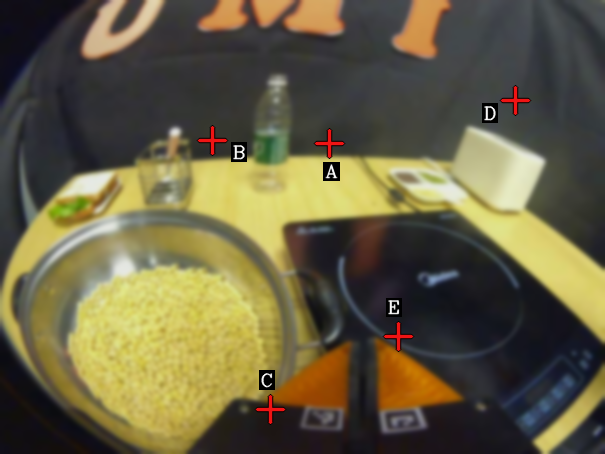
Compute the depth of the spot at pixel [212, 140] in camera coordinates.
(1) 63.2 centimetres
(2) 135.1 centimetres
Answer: 1
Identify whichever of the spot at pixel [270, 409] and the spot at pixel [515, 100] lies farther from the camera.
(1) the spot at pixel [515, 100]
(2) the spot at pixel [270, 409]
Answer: 1
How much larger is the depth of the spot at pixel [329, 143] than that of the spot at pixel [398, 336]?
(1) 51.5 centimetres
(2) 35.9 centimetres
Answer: 1
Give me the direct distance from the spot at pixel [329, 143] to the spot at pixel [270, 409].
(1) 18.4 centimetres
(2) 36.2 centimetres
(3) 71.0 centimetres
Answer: 3
